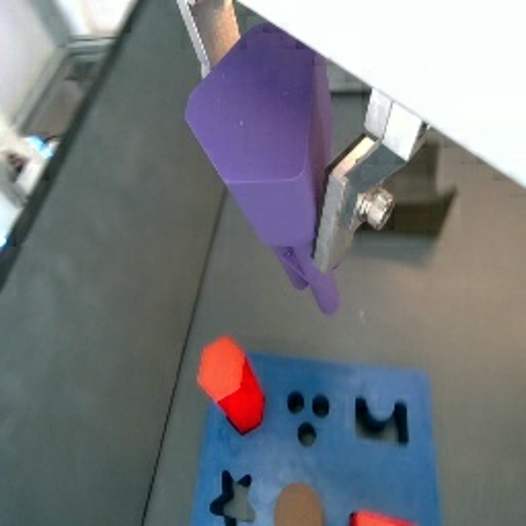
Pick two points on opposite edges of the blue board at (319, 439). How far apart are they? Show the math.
True span ≈ 22.9 cm
Edges: (204, 439), (432, 439)
Span in the image = 432 - 204 = 228 px
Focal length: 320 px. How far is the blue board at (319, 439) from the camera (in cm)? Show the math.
Depth = focal length · true span / span in the image = 320 · 22.9 / 228 = 32.1 cm
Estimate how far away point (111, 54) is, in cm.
47.7
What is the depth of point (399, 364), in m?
0.39
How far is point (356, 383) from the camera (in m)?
0.34
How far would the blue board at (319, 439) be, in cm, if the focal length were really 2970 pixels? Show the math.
Depth = focal length · true span / span in the image = 2970 · 22.9 / 228 = 298.3 cm
